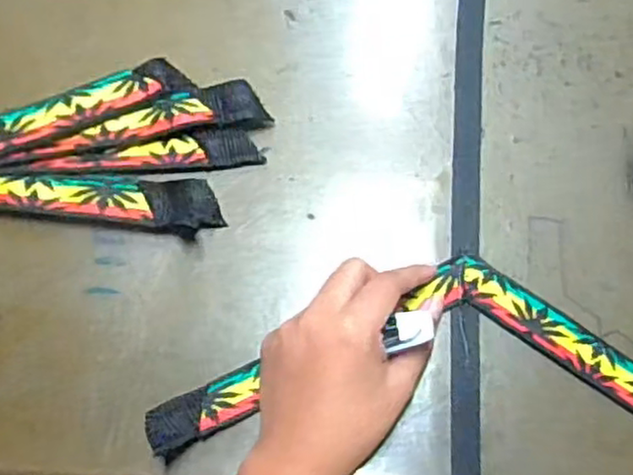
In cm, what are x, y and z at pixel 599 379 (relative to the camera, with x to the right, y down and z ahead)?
(16.3, 8.1, 35.8)

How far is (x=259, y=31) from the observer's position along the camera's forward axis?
1.465 ft

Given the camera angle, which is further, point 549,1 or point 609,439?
point 549,1

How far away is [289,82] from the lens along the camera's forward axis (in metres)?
0.433

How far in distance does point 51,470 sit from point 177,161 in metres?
0.186

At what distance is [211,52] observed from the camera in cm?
44.5

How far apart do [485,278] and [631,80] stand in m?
0.161

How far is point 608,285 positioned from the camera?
38.1 centimetres

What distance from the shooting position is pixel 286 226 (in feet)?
1.333

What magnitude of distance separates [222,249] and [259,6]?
0.157 metres

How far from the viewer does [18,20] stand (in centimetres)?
46.4

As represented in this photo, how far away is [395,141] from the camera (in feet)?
1.368

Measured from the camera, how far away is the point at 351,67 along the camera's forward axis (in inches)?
17.17

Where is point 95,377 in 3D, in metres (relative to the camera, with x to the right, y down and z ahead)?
(-0.122, 0.081, 0.385)

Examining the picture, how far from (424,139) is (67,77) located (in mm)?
218

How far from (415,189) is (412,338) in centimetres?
10.7

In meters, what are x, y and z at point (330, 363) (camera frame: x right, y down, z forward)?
(0.008, 0.062, 0.323)

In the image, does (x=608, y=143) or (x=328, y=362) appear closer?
(x=328, y=362)

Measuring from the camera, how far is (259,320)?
1.274 ft

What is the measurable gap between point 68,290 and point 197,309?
0.071m

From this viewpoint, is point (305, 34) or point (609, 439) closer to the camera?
point (609, 439)
